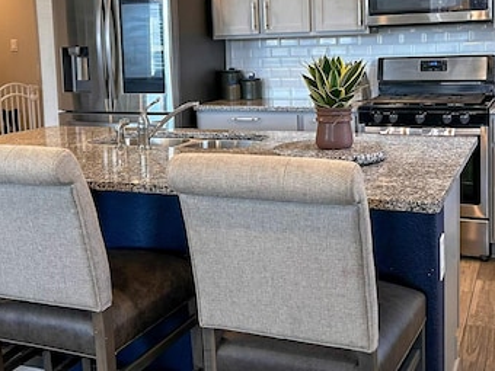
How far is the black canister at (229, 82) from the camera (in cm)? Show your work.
Opposite edges: (230, 68), (230, 100)
True span ≈ 23.8 cm
Span in pixels = 100 − 68 = 32 px
Focal length ≈ 650 px
Distance = focal length × true span ÷ span in pixels = 650 × 23.8 ÷ 32 = 483.4 cm
